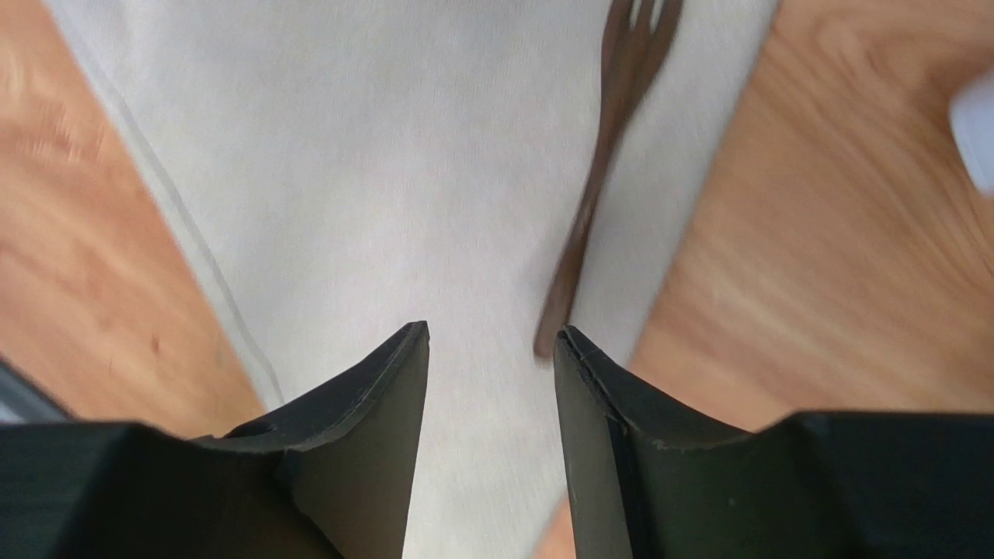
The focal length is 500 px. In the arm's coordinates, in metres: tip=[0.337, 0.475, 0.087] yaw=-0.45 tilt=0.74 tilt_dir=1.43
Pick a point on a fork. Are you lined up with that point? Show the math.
Fork: at (595, 175)
Spot straight below the gripper: (532, 291)
Offset right in the picture: about 0.025 m
Offset up in the picture: about 0.048 m
Picture right, in the arm's axes = (cos(yaw), sin(yaw)) = (cos(-0.45), sin(-0.45)) = (0.900, -0.435)
Picture up, in the arm's axes = (-sin(yaw), cos(yaw)) = (0.435, 0.900)
Move = offset right * picture right + offset up * picture up = 0.025 * (0.900, -0.435) + 0.048 * (0.435, 0.900) = (0.043, 0.032) m
New position = tip + move = (0.337, 0.475) + (0.043, 0.032) = (0.380, 0.507) m
Length of the move = sqrt(0.043^2 + 0.032^2) = 0.054 m
Lined up (within 0.02 m)? 0.054 >= 0.02, so no
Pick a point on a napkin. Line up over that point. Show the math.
Napkin: at (385, 175)
Spot straight below the gripper: (532, 291)
Offset right in the picture: about -0.064 m
Offset up in the picture: about 0.049 m
Picture right, in the arm's axes = (cos(yaw), sin(yaw)) = (cos(-0.45), sin(-0.45)) = (0.900, -0.435)
Picture up, in the arm's axes = (-sin(yaw), cos(yaw)) = (0.435, 0.900)
Move = offset right * picture right + offset up * picture up = -0.064 * (0.900, -0.435) + 0.049 * (0.435, 0.900) = (-0.036, 0.072) m
New position = tip + move = (0.337, 0.475) + (-0.036, 0.072) = (0.301, 0.547) m
Length of the move = sqrt((-0.036)^2 + 0.072^2) = 0.080 m
Lined up to begin with (within 0.02 m)? 0.080 >= 0.02, so no
